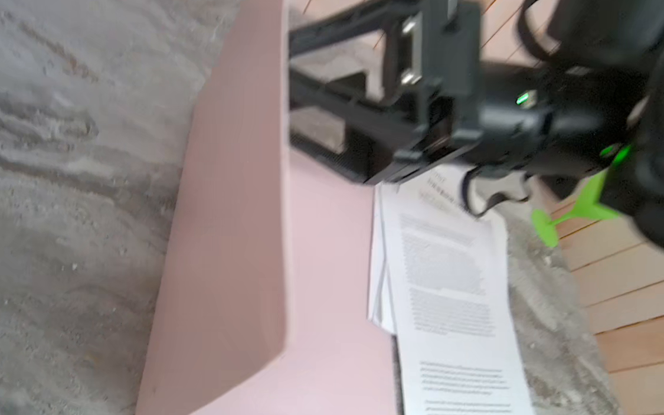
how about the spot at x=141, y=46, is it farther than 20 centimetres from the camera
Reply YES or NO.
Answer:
YES
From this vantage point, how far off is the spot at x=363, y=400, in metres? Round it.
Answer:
Looks like 0.37 metres.
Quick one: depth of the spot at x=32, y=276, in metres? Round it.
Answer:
About 0.27 metres from the camera.
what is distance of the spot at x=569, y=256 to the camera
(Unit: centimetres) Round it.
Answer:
Roughly 80 centimetres.
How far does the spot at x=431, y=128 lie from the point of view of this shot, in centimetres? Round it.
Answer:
The camera is 19 centimetres from the spot at x=431, y=128.
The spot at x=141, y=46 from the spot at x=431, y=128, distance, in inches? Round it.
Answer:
Around 14 inches, point to point.
